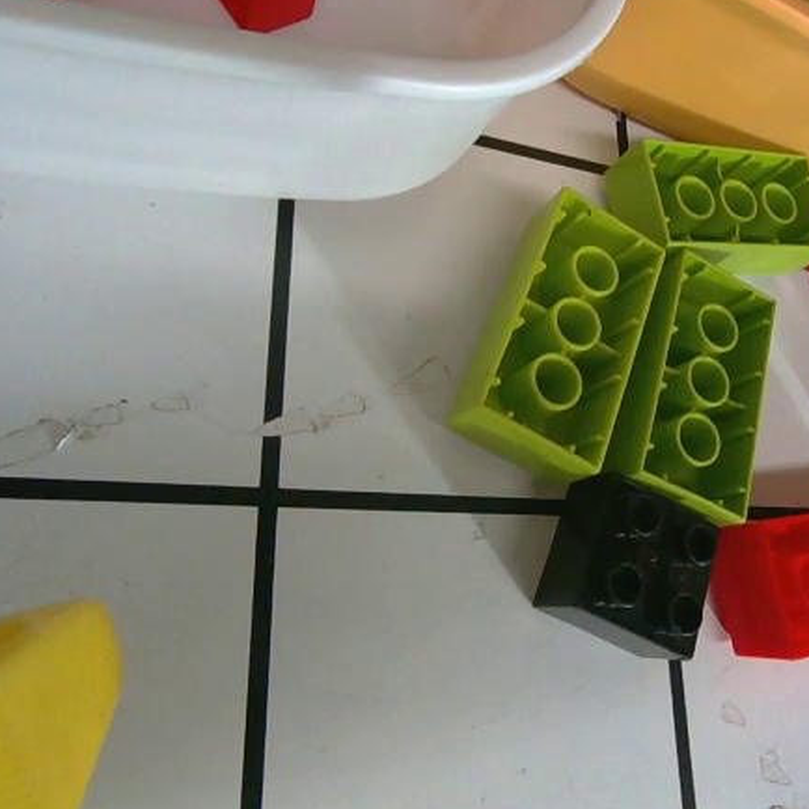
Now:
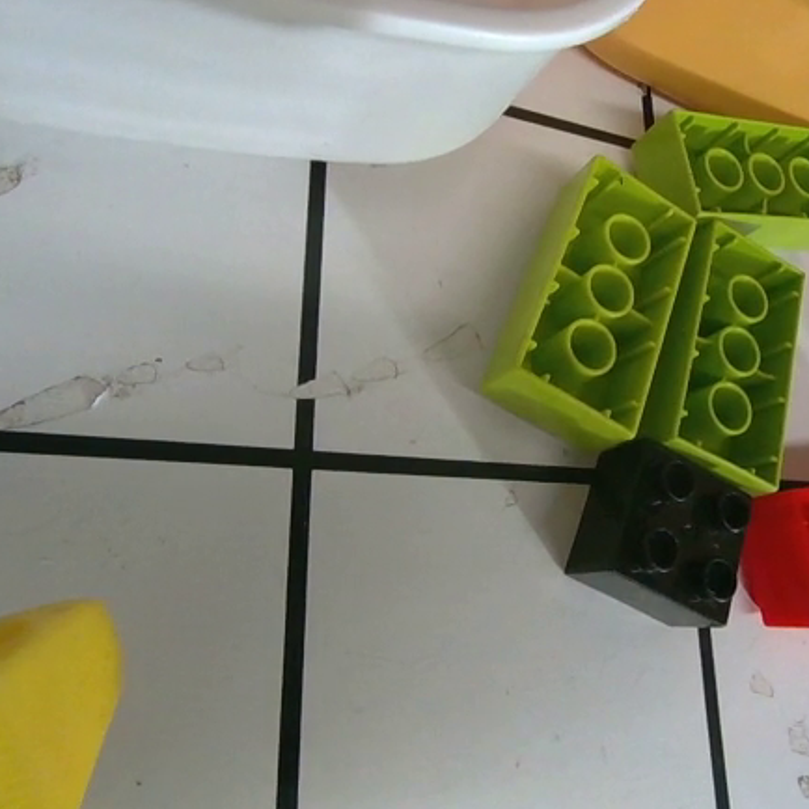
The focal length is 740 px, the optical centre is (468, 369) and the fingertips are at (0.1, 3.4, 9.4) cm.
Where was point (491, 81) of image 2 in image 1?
[450, 123]
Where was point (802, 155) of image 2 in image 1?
[775, 181]
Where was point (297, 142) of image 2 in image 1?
[265, 183]
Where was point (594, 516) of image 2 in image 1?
[563, 548]
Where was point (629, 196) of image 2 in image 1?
[597, 228]
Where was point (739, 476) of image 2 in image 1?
[706, 507]
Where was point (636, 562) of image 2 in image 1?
[600, 597]
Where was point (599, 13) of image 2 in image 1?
[556, 58]
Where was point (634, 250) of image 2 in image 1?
[602, 282]
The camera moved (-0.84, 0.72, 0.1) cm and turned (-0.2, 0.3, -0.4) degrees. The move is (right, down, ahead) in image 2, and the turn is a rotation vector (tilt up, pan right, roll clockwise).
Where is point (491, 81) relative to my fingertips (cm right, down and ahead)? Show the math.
Match in image 1: (450, 123)
Lens distortion: small
Without the rotation = (450, 123) rotated by (0.2, -0.3, 0.4) degrees = (448, 120)
Disparity in x = 448 − 491 = -43 px
Pixels from centre = 448 − 468 = -20 px
Depth = (focal length × move right − pixels from centre × move ahead) ÷ disparity = (740 × (-0.84) − (-20) × 0.1) ÷ (-43) = (-621.6 − (-2)) ÷ (-43) = -619.6 ÷ (-43) = 14.4 cm
Right of the camera = (x − centre x) × depth ÷ focal length = (491 − 468) × 14.4 ÷ 740 = 0.4 cm
Down from the camera = (y − centre y) × depth ÷ focal length = (81 − 369) × 14.4 ÷ 740 = -5.6 cm
From the fingertips = (right, down, depth) − fingertips = (0.4, -5.6, 14.4) − (0.1, 3.4, 9.4) = (0.3, -9.0, 5.0) cm
Between the fingers? no
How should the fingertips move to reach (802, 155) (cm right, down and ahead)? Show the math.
Match in image 1: (775, 181)
Lens distortion: small
Without the rotation = (775, 181) rotated by (0.2, -0.3, 0.4) degrees = (772, 181)
Disparity in x = 772 − 802 = -30 px
Pixels from centre = 772 − 468 = 304 px
Depth = (focal length × move right − pixels from centre × move ahead) ÷ disparity = (740 × (-0.84) − 304 × 0.1) ÷ (-30) = (-621.6 − 30.4) ÷ (-30) = -652 ÷ (-30) = 21.7 cm
Right of the camera = (x − centre x) × depth ÷ focal length = (802 − 468) × 21.7 ÷ 740 = 9.8 cm
Down from the camera = (y − centre y) × depth ÷ focal length = (155 − 369) × 21.7 ÷ 740 = -6.3 cm
From the fingertips = (right, down, depth) − fingertips = (9.8, -6.3, 21.7) − (0.1, 3.4, 9.4) = (9.7, -9.7, 12.3) cm
Between the fingers? no
